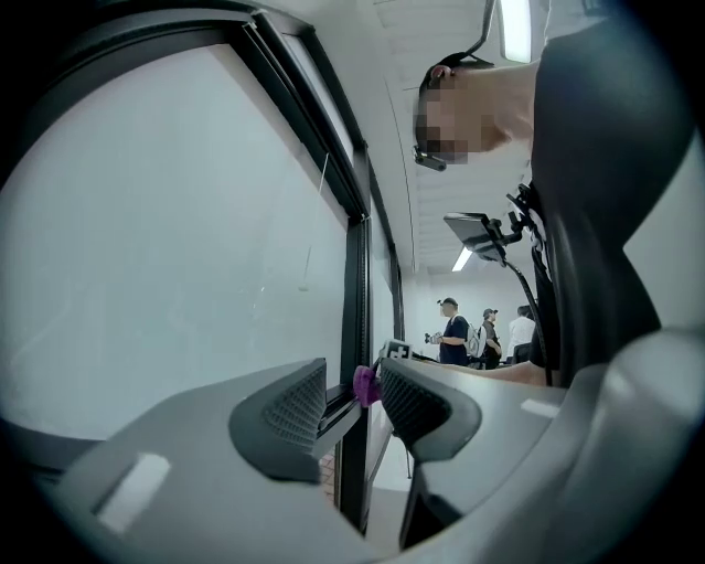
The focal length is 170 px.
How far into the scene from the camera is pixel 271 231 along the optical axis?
1.123 ft

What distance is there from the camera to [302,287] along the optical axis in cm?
43.4

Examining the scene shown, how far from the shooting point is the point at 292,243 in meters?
0.41

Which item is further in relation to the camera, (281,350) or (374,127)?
(374,127)

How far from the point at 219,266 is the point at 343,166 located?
0.57m

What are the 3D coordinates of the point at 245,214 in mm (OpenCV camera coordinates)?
(-206, -129, 276)

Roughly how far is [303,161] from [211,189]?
348 millimetres

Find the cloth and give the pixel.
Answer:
(366,382)

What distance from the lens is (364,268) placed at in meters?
0.73

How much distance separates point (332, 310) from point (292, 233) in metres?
0.30

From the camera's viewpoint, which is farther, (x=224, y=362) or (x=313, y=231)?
(x=313, y=231)

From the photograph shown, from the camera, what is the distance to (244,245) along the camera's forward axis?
27.6cm

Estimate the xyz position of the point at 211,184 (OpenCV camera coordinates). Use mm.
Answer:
(-236, -162, 205)

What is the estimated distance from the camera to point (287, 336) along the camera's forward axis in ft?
1.19

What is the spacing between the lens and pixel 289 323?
0.37m

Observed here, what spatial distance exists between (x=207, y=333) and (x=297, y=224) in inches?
13.10

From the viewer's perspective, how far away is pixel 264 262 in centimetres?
32.0

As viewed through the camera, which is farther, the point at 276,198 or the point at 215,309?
the point at 276,198
